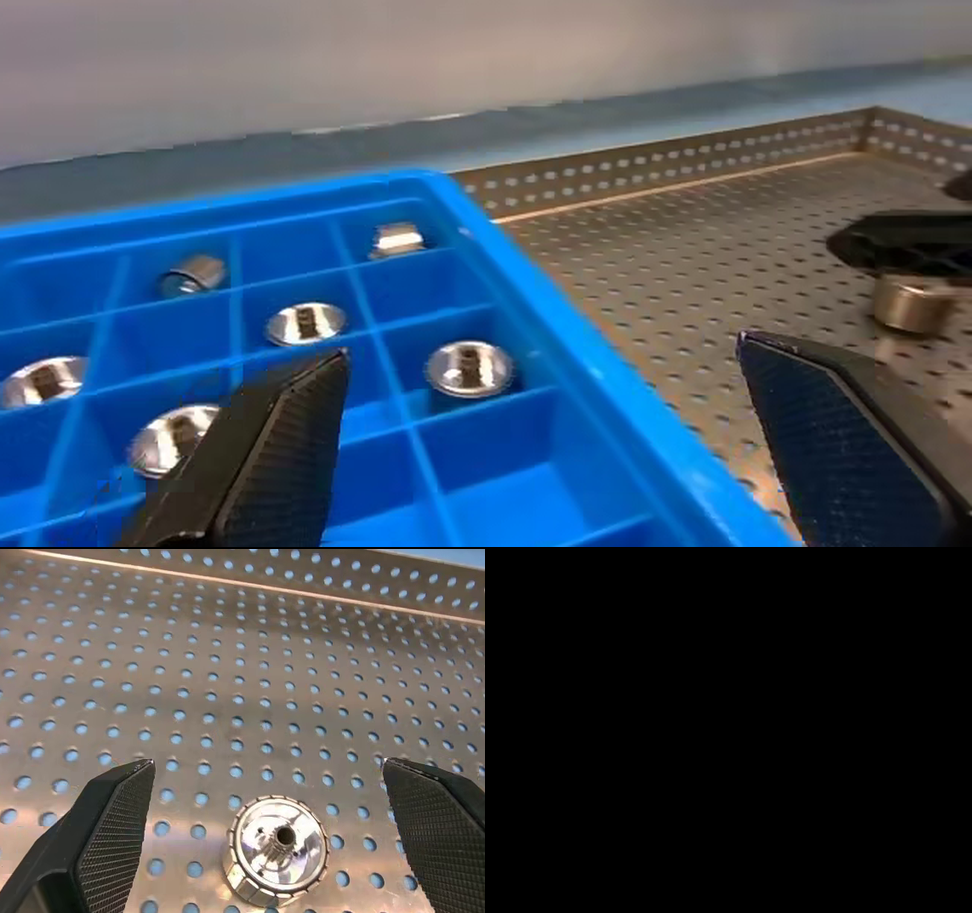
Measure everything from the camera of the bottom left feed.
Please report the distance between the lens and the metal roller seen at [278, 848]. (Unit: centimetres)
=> 14.4 cm.
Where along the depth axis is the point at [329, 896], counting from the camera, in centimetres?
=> 17.8 cm.
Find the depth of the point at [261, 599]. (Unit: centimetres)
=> 31.4 cm.
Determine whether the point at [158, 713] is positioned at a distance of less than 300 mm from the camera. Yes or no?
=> Yes.
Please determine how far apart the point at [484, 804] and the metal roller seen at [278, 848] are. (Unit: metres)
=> 0.087 m.
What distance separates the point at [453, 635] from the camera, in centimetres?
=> 33.6 cm.
